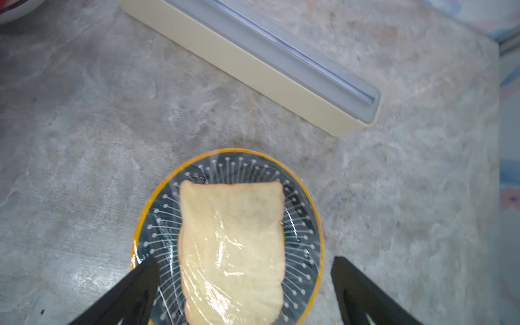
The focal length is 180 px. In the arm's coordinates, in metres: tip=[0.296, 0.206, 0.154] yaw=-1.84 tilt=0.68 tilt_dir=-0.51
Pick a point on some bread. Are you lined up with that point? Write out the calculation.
Bread: at (231, 249)
Going straight down, the gripper lands at: (231, 232)
Error right in the image ≈ 0.001 m
Error up in the image ≈ -0.015 m
Image right, in the arm's axes = (cos(yaw), sin(yaw)) = (cos(-1.84), sin(-1.84)) = (-0.266, -0.964)
Image up, in the arm's axes = (-sin(yaw), cos(yaw)) = (0.964, -0.266)
Move = error right · image right + error up · image up = 0.001 · (-0.266, -0.964) + (-0.015) · (0.964, -0.266) = (-0.015, 0.003) m
New position = tip + move = (0.296, 0.206) + (-0.015, 0.003) = (0.281, 0.209) m
Distance to move = √((-0.015)² + 0.003²) = 0.015 m
Lined up (within 0.02 m)? 0.015 < 0.02, so yes
